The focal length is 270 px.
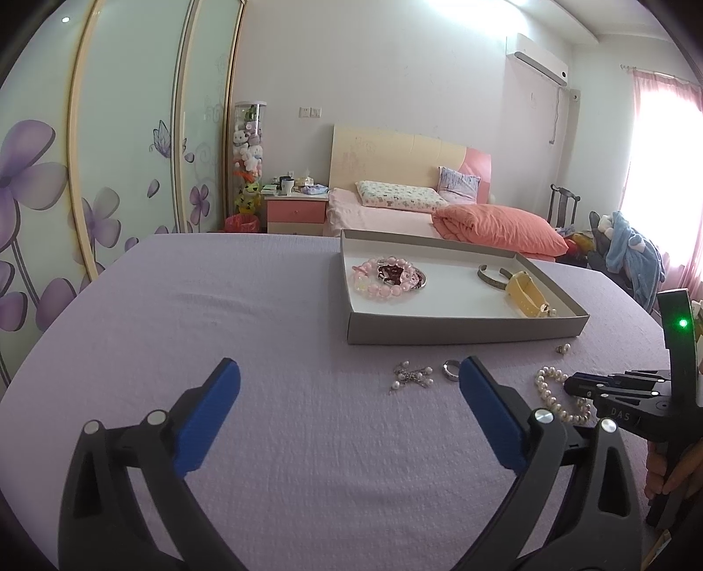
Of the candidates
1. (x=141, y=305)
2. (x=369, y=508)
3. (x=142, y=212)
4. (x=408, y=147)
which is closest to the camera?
(x=369, y=508)

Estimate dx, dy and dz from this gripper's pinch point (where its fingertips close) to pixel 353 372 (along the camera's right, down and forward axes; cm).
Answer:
(0.3, 3.3, 7.7)

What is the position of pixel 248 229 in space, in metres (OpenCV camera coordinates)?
(-0.717, -0.401, 1.779)

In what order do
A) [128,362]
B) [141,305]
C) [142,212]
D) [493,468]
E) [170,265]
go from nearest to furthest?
[493,468] < [128,362] < [141,305] < [170,265] < [142,212]

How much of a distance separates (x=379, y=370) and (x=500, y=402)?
0.477 feet

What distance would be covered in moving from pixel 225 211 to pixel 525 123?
3048 mm

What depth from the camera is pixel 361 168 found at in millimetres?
2035

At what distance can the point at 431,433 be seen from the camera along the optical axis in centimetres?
16.2

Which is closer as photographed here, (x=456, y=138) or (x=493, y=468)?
(x=493, y=468)

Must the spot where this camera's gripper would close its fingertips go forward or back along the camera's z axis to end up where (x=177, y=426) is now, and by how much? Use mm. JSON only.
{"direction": "back", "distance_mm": 71}

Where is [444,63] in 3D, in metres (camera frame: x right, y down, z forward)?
(0.825, -1.952, 1.653)

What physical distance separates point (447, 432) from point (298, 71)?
2373mm

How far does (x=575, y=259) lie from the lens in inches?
68.28

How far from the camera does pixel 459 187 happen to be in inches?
80.90

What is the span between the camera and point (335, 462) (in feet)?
0.459

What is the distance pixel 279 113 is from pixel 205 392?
2.279 meters

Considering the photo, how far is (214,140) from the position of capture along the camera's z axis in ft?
5.186

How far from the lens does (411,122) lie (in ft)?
6.370

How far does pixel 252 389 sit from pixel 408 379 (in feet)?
0.398

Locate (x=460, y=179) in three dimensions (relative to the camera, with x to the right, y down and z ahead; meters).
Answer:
(0.938, -0.911, 2.034)

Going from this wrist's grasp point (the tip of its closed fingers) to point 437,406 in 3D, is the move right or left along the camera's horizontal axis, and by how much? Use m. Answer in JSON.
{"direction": "right", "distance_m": 0.066}

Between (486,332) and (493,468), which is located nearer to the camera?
(493,468)

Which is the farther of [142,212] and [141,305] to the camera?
[142,212]

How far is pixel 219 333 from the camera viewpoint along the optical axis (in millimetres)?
225

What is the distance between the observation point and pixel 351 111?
72.89 inches

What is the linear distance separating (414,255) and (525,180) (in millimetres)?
2812

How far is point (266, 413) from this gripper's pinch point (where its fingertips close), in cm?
8.4
